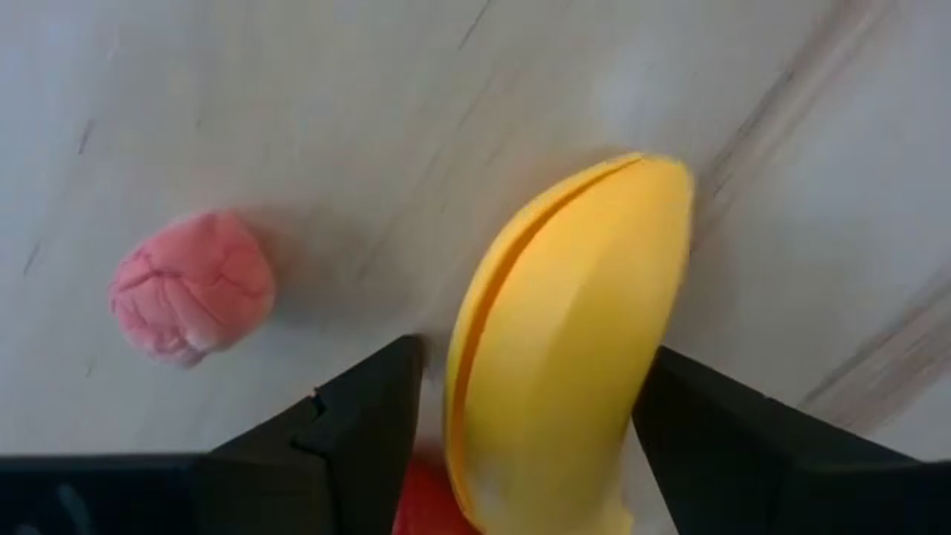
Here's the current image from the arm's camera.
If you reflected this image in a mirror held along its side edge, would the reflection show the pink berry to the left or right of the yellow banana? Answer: right
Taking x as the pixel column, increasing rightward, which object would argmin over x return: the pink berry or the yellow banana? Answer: the pink berry
